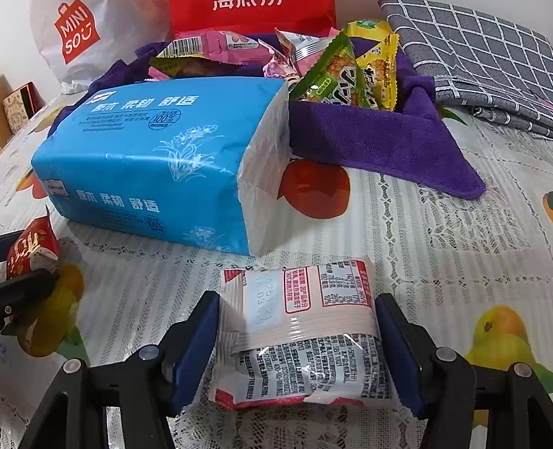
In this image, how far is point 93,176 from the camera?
121 millimetres

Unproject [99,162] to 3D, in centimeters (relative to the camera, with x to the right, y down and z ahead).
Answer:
(-8.5, -2.9, 11.3)

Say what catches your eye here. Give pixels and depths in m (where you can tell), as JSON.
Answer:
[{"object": "fruit-print tablecloth", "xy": [499, 235], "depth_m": 0.136}, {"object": "purple towel", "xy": [385, 139], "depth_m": 0.161}, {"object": "white printed snack pouch", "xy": [300, 336], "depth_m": 0.092}, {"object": "red snack packet", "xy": [31, 247]}, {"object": "blue tissue pack", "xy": [161, 158], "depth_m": 0.105}]

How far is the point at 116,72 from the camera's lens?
26.0cm

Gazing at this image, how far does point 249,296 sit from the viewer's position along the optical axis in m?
0.107

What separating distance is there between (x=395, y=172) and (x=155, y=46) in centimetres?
36.2

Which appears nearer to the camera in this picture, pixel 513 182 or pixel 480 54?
pixel 513 182

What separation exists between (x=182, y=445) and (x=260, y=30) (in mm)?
405

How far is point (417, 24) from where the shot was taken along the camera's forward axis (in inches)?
10.62

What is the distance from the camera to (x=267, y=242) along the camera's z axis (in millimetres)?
145

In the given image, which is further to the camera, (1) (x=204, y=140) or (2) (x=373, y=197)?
(2) (x=373, y=197)

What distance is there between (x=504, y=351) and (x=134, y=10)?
0.518 metres

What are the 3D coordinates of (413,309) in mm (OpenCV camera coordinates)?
(63, 39, 115)

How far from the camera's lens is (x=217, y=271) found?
0.135 m

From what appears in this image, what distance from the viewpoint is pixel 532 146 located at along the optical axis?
0.204m

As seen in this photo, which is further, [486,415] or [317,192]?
[317,192]

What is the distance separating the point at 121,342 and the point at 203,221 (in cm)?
7.2

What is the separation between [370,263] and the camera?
0.437 ft
